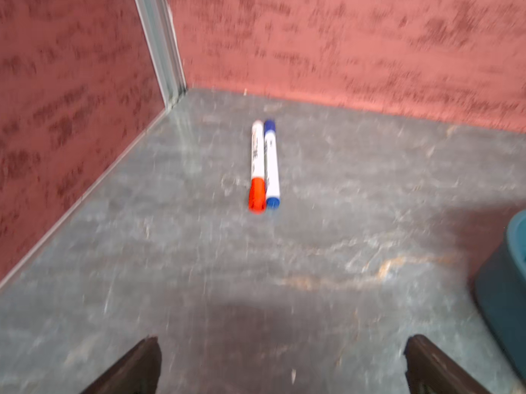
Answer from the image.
Compute the lateral displacement of the blue-capped marker at <271, 164> from the center of the fingertips.

0.5 inches left.

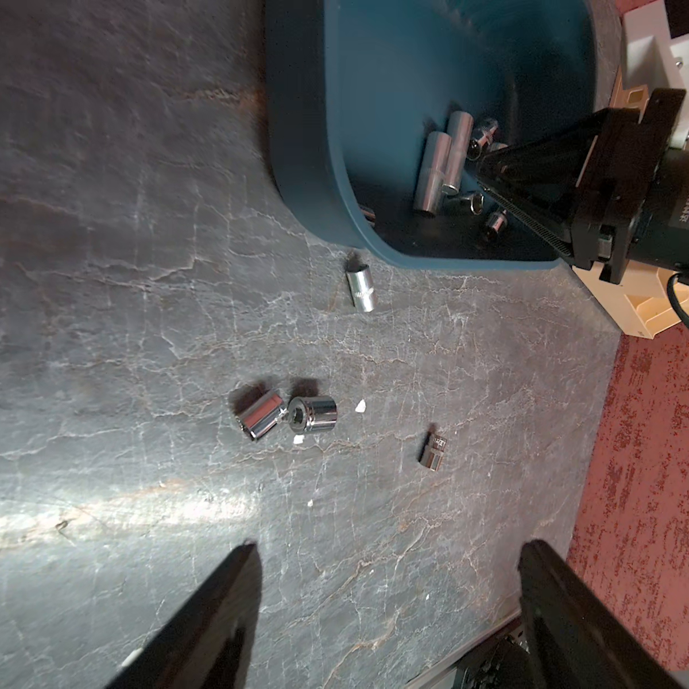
Compute the lateral displacement of the stubby socket at <260, 412> from the center of the fingertips.

2.5 inches left.

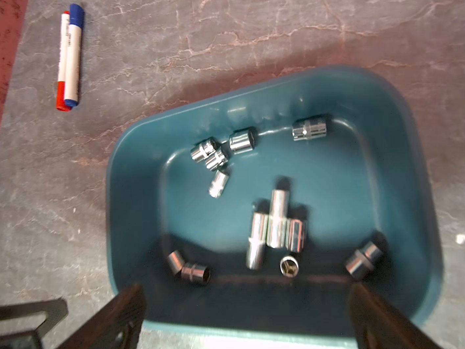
Compute the lateral displacement of the box at <112, 203> from the center of the fingertips.

4.8 inches left.

